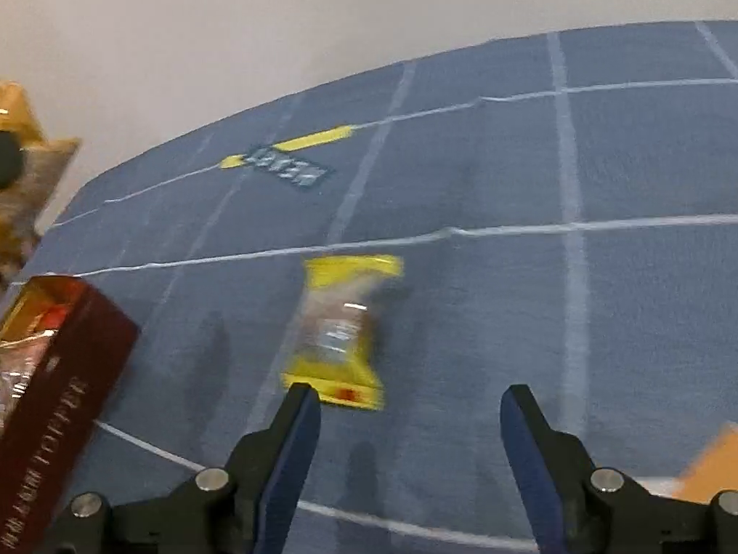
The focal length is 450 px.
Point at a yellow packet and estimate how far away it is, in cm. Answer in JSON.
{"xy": [333, 347], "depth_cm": 15.9}
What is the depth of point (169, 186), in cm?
40.9
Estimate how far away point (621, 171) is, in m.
0.193
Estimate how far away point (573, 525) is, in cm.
6.6
